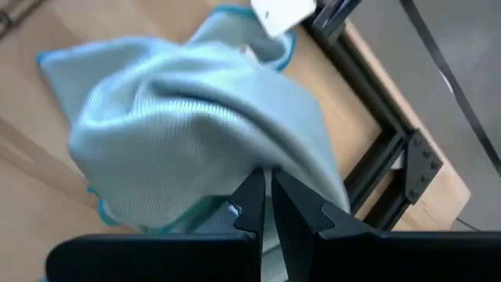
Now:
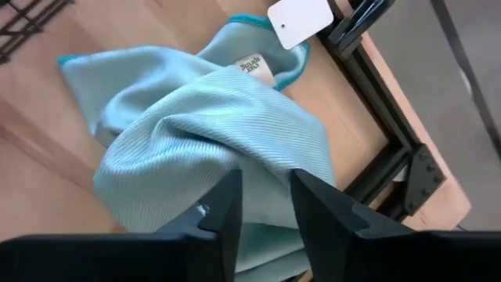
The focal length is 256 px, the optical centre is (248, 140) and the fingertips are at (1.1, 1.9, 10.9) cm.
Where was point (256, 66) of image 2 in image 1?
[243, 53]
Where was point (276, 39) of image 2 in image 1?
[261, 29]
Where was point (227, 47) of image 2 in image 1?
[213, 36]
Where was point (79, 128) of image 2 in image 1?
[63, 132]
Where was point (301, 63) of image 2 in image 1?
[288, 51]
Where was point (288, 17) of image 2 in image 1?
[272, 5]
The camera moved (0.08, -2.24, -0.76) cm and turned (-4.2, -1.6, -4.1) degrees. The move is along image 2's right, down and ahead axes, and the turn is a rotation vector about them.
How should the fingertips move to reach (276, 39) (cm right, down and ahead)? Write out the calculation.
Same point in image 1: (261, 29)
Lens distortion: small
With the camera's turn undone = (261, 29) rotated by (4.2, 1.6, 4.1) degrees = (278, 7)
Parallax in y = 7 - 39 = -32 px
Pixels from centre = 7 - 140 = -133 px
Depth = (focal length · move down - pixels from centre · move ahead) / parallax = (256 · (-2.24) - (-133) · (-0.76)) / (-32) = (-573.44 - 101.08) / (-32) = -674.52 / (-32) = 21.1 cm
Right of the camera = (x - centre x) · depth / focal length = (276 - 248) · 21.1 / 256 = 2.3 cm
Down from the camera = (y - centre y) · depth / focal length = (39 - 140) · 21.1 / 256 = -8.3 cm
Offset = (right, down, depth) - fingertips = (2.3, -8.3, 21.1) - (1.1, 1.9, 10.9) = (1.2, -10.2, 10.2) cm
Between the fingers? no
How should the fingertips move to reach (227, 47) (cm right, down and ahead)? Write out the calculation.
Same point in image 1: (213, 36)
Lens distortion: small
With the camera's turn undone = (213, 36) rotated by (4.2, 1.6, 4.1) degrees = (228, 12)
Parallax in y = 12 - 47 = -35 px
Pixels from centre = 12 - 140 = -128 px
Depth = (focal length · move down - pixels from centre · move ahead) / parallax = (256 · (-2.24) - (-128) · (-0.76)) / (-35) = (-573.44 - 97.28) / (-35) = -670.72 / (-35) = 19.2 cm
Right of the camera = (x - centre x) · depth / focal length = (227 - 248) · 19.2 / 256 = -1.6 cm
Down from the camera = (y - centre y) · depth / focal length = (47 - 140) · 19.2 / 256 = -7.0 cm
Offset = (right, down, depth) - fingertips = (-1.6, -7.0, 19.2) - (1.1, 1.9, 10.9) = (-2.7, -8.9, 8.3) cm
Between the fingers? no
